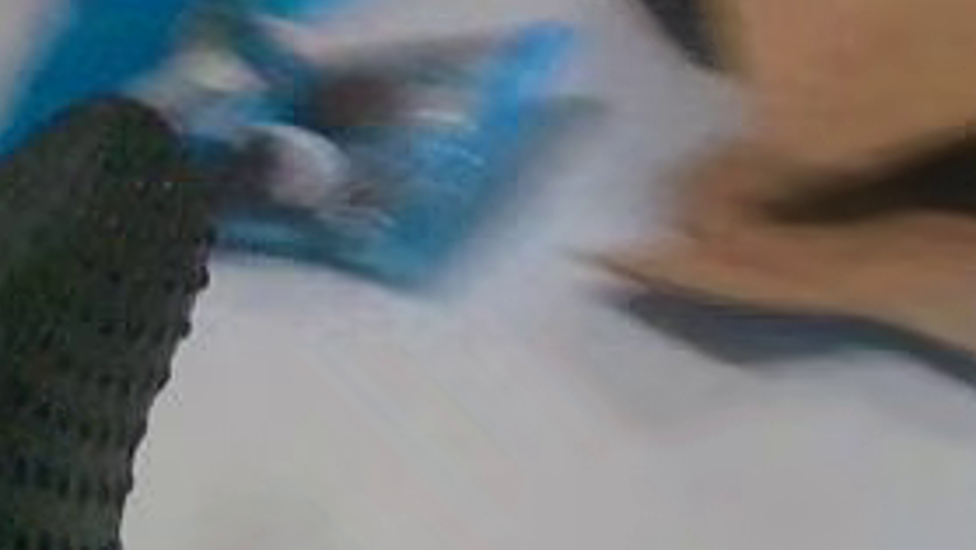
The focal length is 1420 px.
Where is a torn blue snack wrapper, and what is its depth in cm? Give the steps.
Pixel: (365, 159)
Opposite edges: (47, 1), (558, 118)
Apparent span = sqrt((558 - 47)^2 + (118 - 1)^2) = 524 px
True span ≈ 11.9 cm
Distance = focal length * true span / apparent span = 1420 * 11.9 / 524 = 32.2 cm
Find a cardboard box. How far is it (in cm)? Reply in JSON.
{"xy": [918, 36], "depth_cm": 27.9}
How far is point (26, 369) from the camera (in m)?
0.072
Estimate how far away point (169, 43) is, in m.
0.330
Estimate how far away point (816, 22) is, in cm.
29.0
